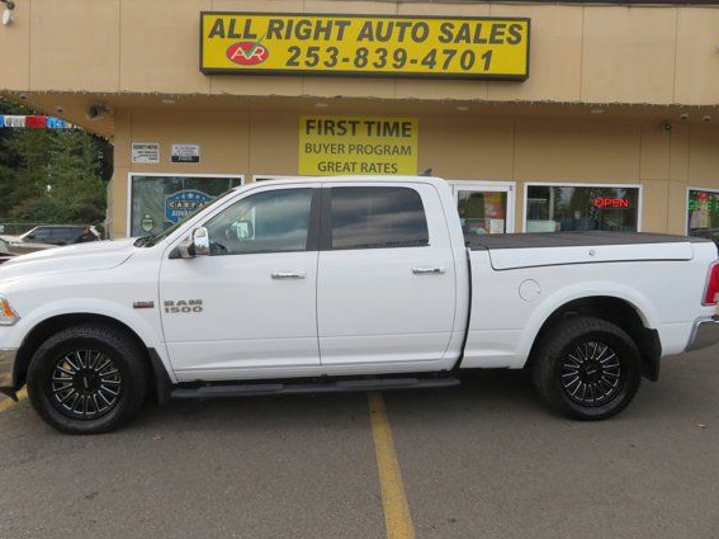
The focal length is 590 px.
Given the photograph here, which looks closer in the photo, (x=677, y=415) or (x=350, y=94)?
(x=677, y=415)

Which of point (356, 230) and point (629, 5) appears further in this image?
point (629, 5)

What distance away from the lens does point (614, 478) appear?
12.8ft

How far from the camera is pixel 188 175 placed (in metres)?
9.52

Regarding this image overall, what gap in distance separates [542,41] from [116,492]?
7981mm

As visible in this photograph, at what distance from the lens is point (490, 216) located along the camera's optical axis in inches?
387

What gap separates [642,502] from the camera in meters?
3.58

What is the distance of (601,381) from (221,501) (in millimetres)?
3187

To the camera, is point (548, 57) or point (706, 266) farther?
point (548, 57)

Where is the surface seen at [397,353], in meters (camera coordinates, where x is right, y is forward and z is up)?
(0.30, 4.70, -0.66)

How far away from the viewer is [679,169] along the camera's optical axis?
32.2 feet

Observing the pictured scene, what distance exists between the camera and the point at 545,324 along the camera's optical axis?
4.95m

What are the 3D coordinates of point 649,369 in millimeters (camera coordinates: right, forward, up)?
(2471, 5042, -851)

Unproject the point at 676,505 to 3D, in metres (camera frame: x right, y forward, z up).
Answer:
(1.89, 3.55, -1.40)

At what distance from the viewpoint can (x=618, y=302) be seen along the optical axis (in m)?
4.95

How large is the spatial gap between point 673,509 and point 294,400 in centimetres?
313

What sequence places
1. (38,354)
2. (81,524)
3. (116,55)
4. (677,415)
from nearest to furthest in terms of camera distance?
1. (81,524)
2. (38,354)
3. (677,415)
4. (116,55)

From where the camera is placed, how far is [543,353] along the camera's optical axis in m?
4.86

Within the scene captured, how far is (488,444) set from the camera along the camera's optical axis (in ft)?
14.6

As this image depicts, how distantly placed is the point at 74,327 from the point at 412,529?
291 centimetres

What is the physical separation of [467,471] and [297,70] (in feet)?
20.5

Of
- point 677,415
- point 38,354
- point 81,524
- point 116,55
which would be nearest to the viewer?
point 81,524

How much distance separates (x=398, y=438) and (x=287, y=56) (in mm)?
5930
